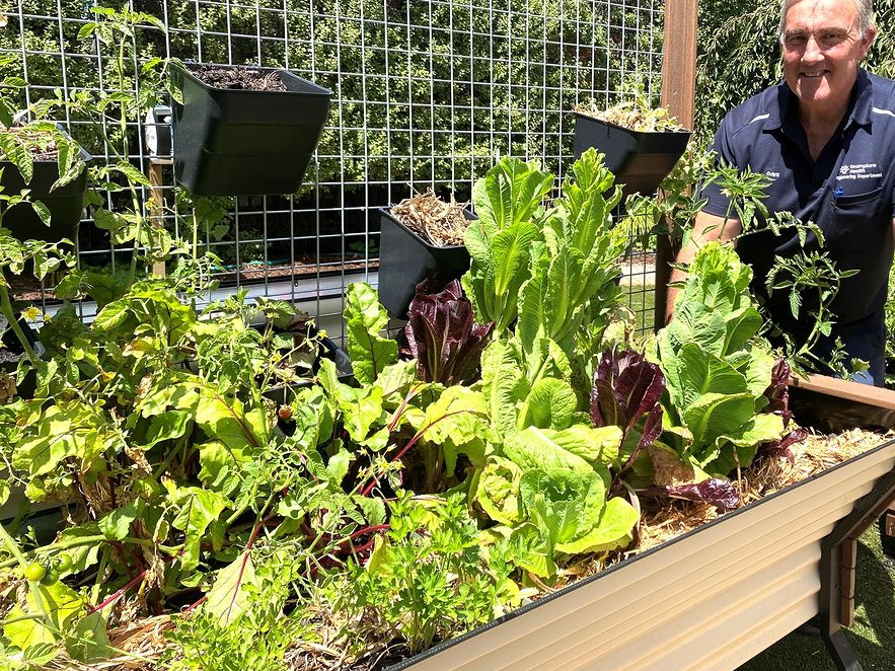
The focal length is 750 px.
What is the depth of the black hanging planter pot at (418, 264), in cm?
159.1
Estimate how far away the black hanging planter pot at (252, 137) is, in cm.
133.2
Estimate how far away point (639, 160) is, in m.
1.946
